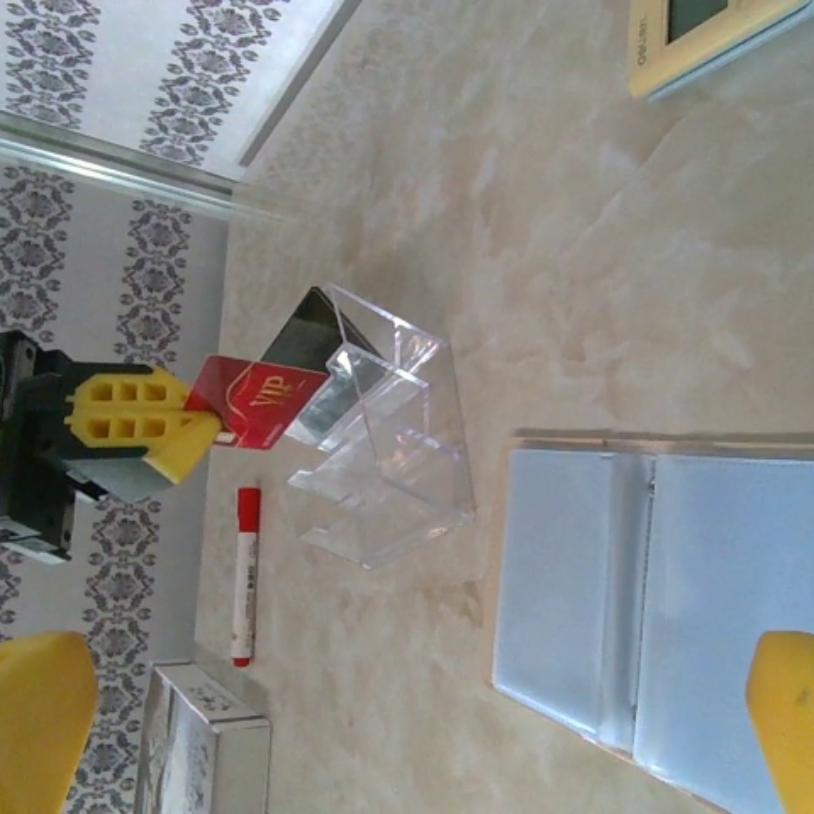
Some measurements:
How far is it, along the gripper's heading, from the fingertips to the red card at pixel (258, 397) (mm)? About 221 millimetres
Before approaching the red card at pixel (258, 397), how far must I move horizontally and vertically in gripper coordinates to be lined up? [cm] Left 7.6 centimetres, down 5.9 centimetres
